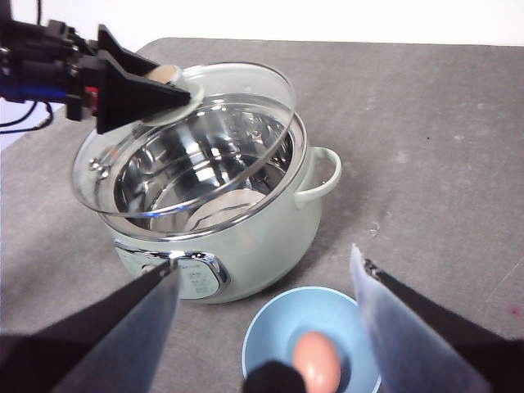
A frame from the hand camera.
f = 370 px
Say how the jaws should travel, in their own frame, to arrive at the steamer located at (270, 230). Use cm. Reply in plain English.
It's 0.2 centimeters right, 8.6 centimeters down and 20.0 centimeters forward.
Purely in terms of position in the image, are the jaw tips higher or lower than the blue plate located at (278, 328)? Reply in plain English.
The jaw tips are higher in the image.
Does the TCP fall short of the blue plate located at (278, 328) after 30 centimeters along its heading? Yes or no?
no
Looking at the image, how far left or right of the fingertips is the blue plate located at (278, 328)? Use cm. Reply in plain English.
Something like 1.0 centimeters right.
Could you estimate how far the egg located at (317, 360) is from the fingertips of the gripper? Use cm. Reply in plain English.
approx 22.7 centimeters
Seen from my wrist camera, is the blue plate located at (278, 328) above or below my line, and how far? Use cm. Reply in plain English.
I'd say 17.8 centimeters down.
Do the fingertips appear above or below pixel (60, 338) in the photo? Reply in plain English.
The fingertips appear above pixel (60, 338) in the photo.
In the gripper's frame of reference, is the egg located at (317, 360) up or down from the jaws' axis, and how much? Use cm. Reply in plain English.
The gripper's vertical error to the egg located at (317, 360), expressed in its own frame, is 17.9 centimeters down.
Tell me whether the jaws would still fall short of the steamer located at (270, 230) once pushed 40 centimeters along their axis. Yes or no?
no
